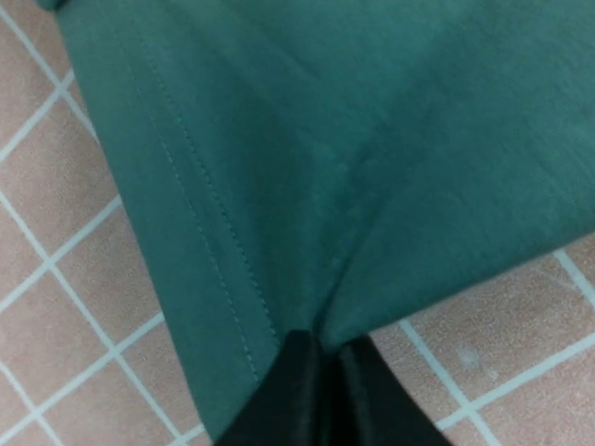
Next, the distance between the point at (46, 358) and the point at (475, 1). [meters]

0.190

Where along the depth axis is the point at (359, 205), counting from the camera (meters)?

0.177

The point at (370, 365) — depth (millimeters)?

99

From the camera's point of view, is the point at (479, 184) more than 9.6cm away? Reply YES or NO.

YES.

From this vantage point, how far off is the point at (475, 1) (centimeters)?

16.2

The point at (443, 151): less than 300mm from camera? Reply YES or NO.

YES.

